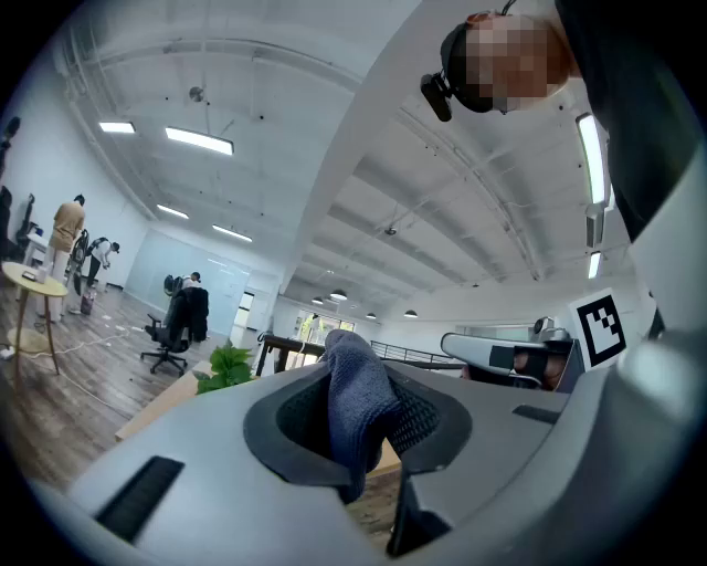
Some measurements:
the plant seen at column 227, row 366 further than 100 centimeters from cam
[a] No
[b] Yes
a
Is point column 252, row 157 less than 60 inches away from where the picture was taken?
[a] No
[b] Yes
a
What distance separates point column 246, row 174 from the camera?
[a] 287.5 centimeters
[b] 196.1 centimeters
a
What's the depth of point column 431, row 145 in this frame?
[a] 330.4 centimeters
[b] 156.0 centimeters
b
